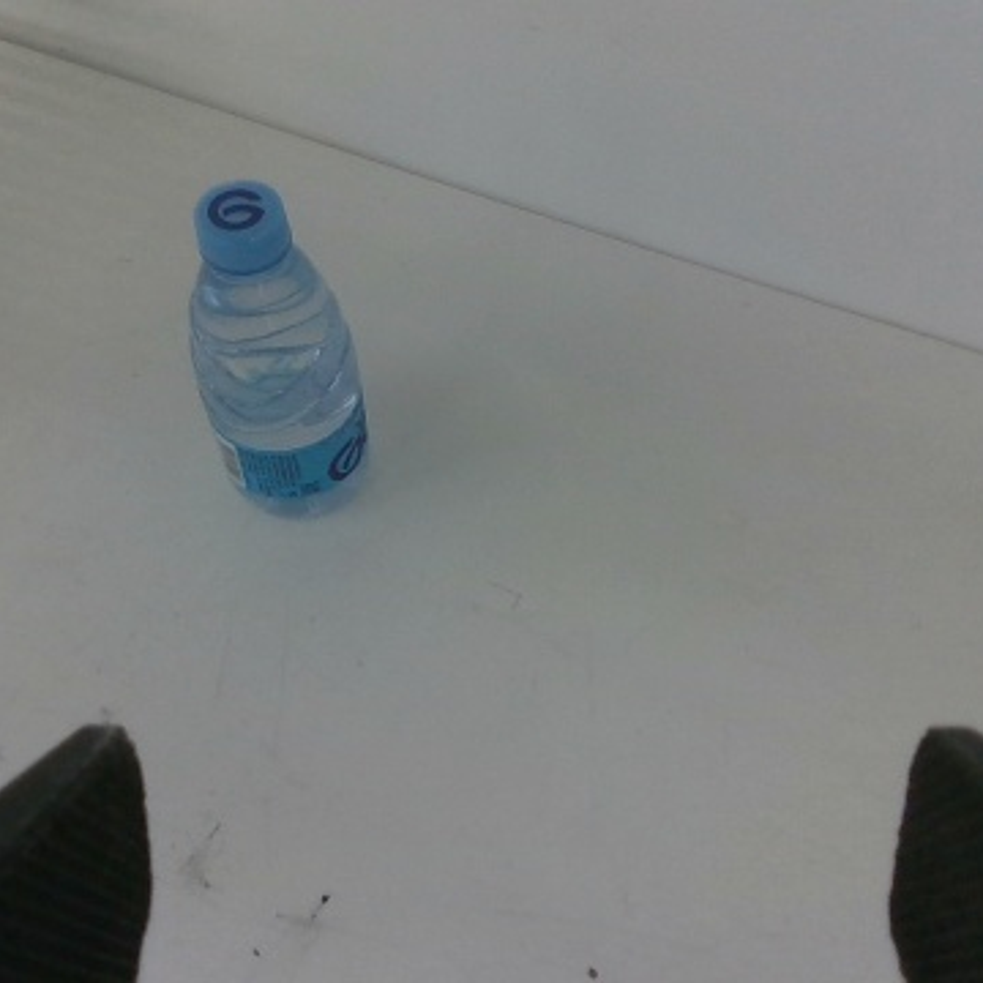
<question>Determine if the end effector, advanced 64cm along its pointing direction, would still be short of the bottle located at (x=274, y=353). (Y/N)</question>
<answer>N</answer>
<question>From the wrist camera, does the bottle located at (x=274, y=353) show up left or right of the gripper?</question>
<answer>Left</answer>
